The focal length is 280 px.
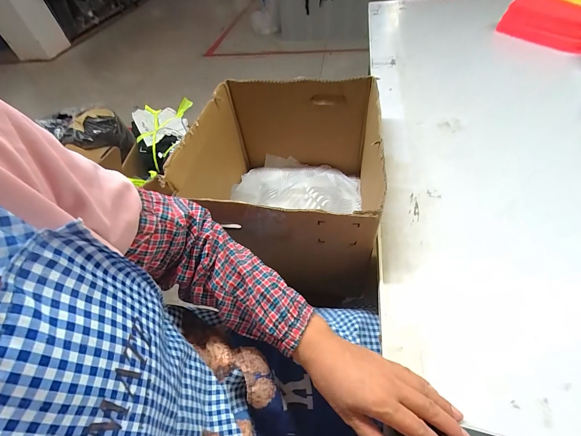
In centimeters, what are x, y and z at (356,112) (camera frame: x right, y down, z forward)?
(16.7, -26.4, 70.4)

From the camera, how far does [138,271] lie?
0.220 metres

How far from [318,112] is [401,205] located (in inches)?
14.07

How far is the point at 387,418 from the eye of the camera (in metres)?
0.266

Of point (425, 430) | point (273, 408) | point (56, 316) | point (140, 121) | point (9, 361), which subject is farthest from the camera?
point (140, 121)

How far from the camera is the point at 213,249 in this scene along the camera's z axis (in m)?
0.333

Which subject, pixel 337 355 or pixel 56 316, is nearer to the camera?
pixel 56 316

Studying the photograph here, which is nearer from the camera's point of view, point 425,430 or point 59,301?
point 59,301

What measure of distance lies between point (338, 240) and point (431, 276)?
0.487ft

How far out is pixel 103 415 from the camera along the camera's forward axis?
15.9 centimetres

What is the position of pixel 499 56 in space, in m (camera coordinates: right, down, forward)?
(0.567, -0.438, 0.759)

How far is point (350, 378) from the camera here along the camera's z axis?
0.291 meters

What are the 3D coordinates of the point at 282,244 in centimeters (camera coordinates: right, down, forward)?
(-1.4, 4.6, 48.2)

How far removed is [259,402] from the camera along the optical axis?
332 millimetres

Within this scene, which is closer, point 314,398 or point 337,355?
point 337,355

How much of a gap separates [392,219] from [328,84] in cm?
35.5

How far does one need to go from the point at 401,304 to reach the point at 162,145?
1435 millimetres

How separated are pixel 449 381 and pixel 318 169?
0.583 meters

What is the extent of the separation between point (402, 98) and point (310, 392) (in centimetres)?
71.8

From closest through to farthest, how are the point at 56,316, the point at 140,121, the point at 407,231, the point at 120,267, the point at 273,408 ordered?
1. the point at 56,316
2. the point at 120,267
3. the point at 273,408
4. the point at 407,231
5. the point at 140,121

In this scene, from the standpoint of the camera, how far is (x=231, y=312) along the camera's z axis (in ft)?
1.074

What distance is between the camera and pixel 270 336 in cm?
32.0

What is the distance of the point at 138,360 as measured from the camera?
0.606 feet
